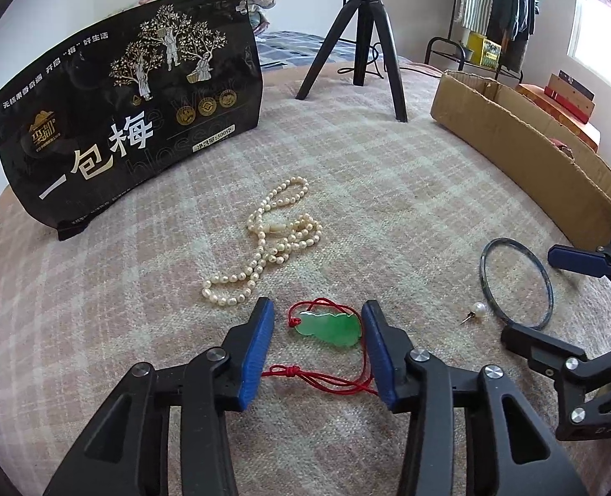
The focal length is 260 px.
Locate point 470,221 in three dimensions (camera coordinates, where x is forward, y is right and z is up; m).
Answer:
(0.158, 0.118, 0.018)

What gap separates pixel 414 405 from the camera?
0.062m

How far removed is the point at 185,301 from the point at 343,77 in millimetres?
410

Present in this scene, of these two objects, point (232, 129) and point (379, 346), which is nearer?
point (379, 346)

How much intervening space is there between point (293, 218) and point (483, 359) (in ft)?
0.454

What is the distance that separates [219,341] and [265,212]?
8.6 cm

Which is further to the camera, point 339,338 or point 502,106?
point 502,106

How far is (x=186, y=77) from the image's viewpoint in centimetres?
15.8

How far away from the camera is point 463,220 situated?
0.520ft

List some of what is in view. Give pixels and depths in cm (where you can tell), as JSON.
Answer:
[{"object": "pearl necklace", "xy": [273, 239]}, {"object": "green jade pendant", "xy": [329, 329], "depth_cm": 11.7}, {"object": "plaid blanket", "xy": [397, 186], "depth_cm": 17.9}]

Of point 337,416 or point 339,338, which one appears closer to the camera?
point 337,416

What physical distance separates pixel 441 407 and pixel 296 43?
1.047m

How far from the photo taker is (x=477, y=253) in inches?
5.55

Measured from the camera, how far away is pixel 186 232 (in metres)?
0.152

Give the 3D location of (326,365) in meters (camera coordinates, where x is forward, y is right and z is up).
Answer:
(0.106, 0.009, -0.052)

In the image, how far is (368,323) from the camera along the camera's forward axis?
4.05 inches

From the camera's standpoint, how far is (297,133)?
0.226 m

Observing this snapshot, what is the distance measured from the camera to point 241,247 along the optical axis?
0.145 metres
